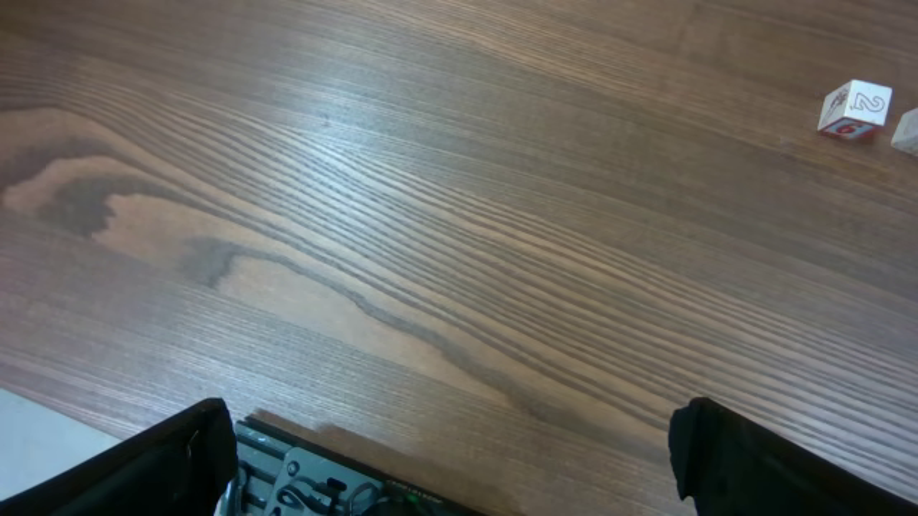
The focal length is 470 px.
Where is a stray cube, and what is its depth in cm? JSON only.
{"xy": [855, 106], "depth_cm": 34.3}
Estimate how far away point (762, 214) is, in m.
0.369
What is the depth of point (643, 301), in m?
0.369
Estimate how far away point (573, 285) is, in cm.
37.4
